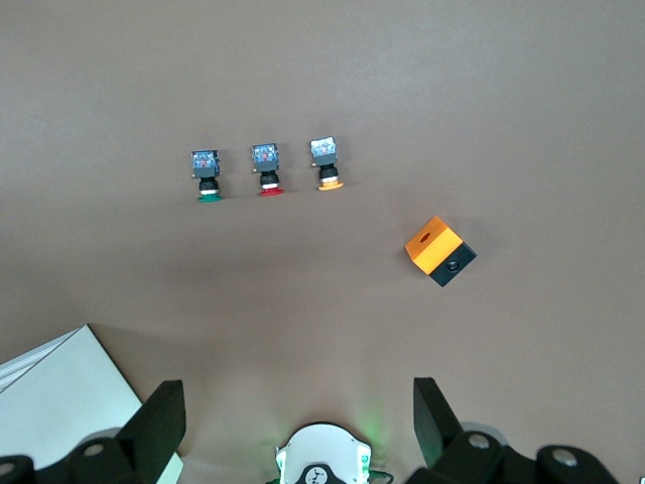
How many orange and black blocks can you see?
There is one orange and black block.
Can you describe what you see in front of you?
A plain grey-beige surface holds a row of three small parts with blue tops and differently coloured ends, and to their right lies an orange and black block. A white, flat-sided object sits at the lower left. Along the bottom edge are two black gripper fingers with a rounded white device between them.
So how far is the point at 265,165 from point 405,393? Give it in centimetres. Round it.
49 cm
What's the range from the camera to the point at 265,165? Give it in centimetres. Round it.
59 cm
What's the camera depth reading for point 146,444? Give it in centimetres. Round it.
12 cm
